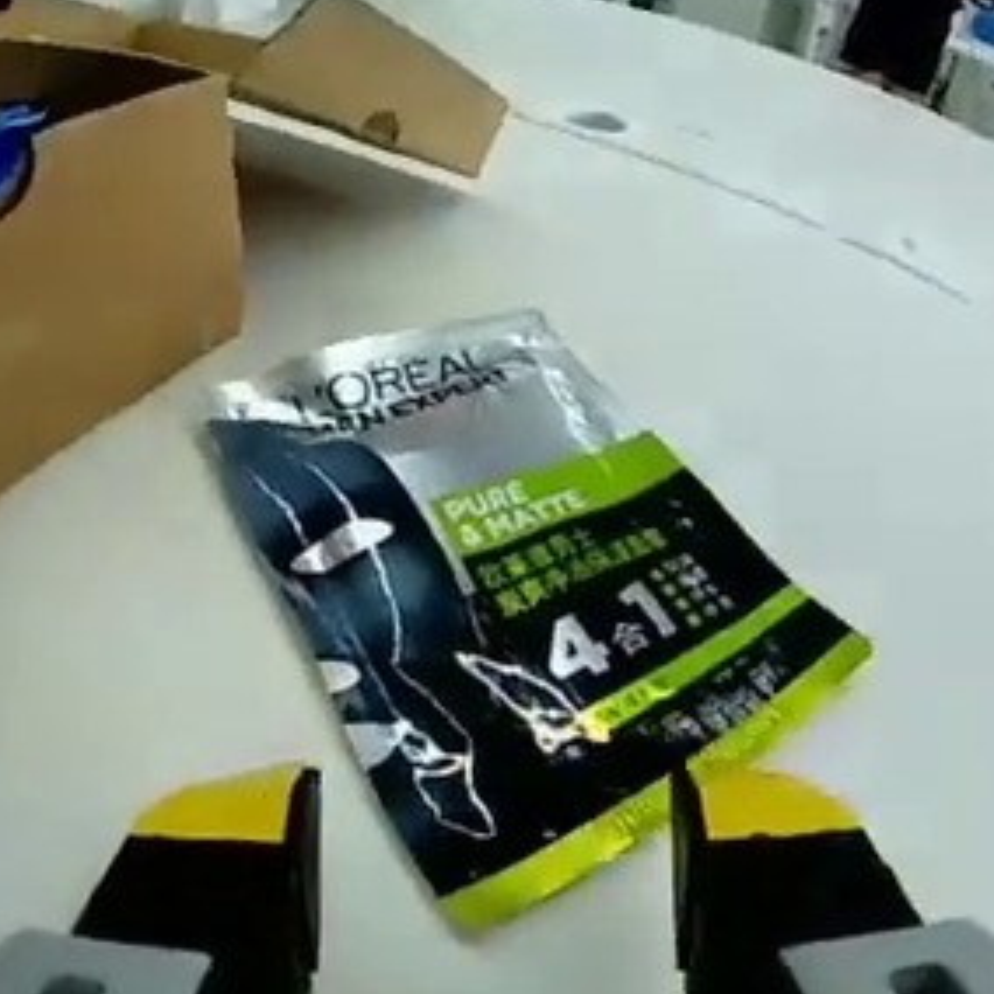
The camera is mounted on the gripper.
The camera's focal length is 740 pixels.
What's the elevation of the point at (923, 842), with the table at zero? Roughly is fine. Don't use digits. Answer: zero centimetres
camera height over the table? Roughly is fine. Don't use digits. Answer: fourteen centimetres
